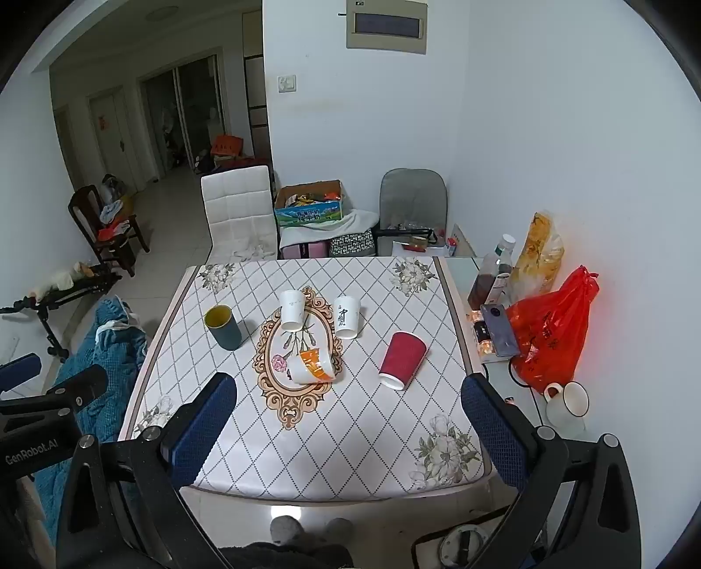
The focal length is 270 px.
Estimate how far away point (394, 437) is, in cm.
51.1
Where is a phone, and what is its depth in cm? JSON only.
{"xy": [500, 328], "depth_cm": 62.2}
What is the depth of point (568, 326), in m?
0.470
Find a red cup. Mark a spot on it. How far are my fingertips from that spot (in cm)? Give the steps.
Where the fingertips would meet: pixel (351, 373), depth ≈ 12.9 cm
Red cup: pixel (402, 359), depth ≈ 56.7 cm
Ahead = object depth − fingertip depth = 56.7 − 12.9 = 43.8 cm
Right of the fingertips ≈ 11.5 cm
Down from the fingertips ≈ 9.5 cm
Total distance = √(ahead² + right² + down²) = √(43.8² + 11.5² + 9.5²) = 46.3 cm
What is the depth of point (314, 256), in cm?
146.1
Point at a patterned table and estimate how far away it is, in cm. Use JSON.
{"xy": [373, 455], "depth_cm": 48.4}
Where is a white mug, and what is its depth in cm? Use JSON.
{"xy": [568, 405], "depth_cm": 44.0}
